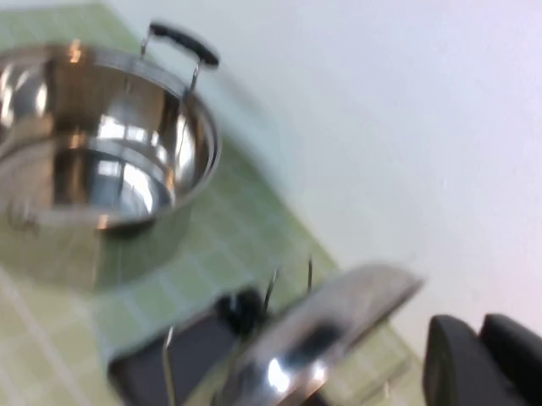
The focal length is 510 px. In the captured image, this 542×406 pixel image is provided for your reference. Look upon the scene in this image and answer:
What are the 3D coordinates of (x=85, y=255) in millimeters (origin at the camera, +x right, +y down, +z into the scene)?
(-154, 35, 432)

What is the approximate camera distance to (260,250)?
0.564 meters

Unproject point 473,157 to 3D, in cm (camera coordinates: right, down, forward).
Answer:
(16.8, -4.7, 42.6)

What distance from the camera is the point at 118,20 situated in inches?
29.30

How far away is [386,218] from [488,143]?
13.7cm

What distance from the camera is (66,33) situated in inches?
27.22

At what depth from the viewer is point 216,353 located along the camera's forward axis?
18.65 inches

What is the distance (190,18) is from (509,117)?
1.397 ft

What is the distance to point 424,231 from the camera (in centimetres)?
49.1

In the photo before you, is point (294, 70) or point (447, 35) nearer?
point (447, 35)

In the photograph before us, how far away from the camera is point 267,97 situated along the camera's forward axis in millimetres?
598

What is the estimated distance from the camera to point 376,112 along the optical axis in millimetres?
491

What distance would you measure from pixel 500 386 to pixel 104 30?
0.745 m

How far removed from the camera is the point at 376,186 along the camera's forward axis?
0.517 m

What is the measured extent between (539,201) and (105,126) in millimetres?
440

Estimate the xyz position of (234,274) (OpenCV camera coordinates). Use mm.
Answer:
(-37, 63, 535)

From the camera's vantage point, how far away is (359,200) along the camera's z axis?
54.1 centimetres

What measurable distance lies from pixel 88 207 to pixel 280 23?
0.277 metres

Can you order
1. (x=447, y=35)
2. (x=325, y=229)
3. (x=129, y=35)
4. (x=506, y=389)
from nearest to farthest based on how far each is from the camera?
1. (x=506, y=389)
2. (x=447, y=35)
3. (x=325, y=229)
4. (x=129, y=35)

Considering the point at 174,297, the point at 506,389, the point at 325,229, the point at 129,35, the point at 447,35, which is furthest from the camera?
the point at 129,35

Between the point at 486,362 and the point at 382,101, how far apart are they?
0.416m

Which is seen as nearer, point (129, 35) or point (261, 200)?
point (261, 200)
